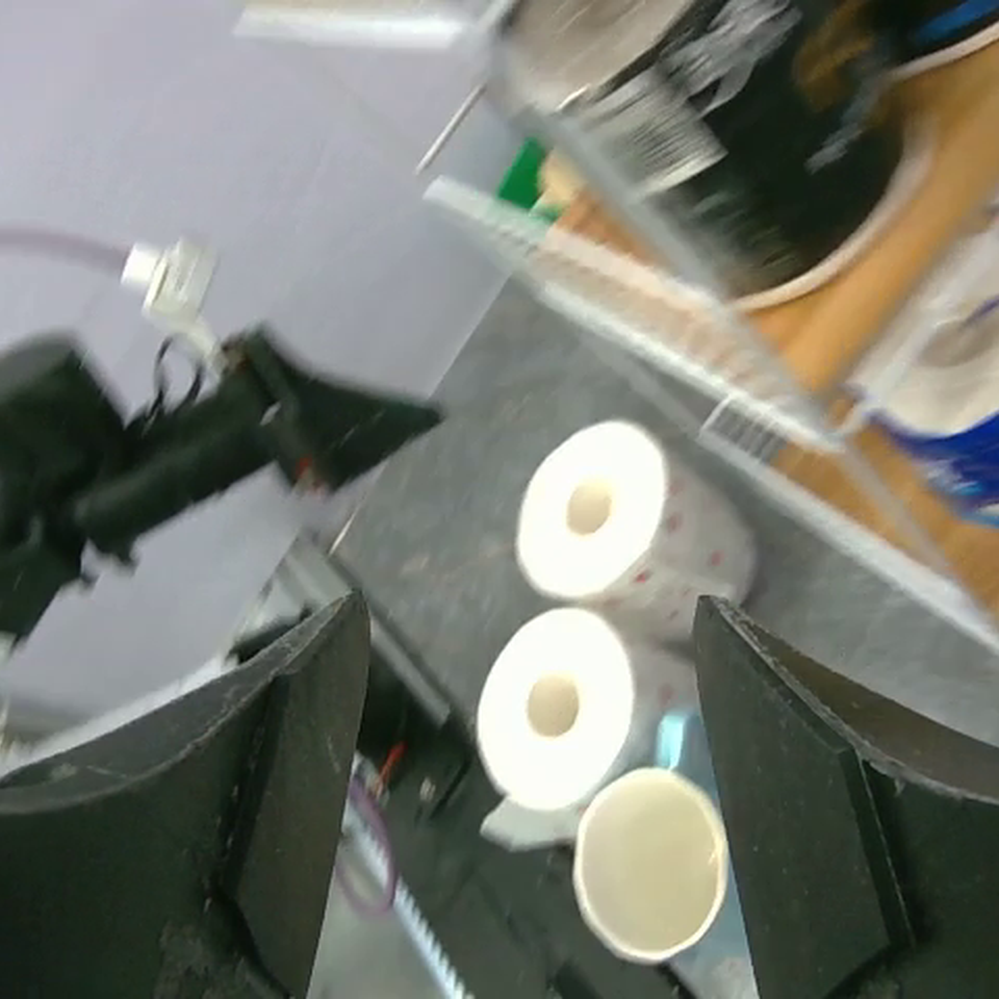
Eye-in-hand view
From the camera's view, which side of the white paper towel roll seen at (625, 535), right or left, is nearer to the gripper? left
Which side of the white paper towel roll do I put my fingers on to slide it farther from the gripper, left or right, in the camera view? left
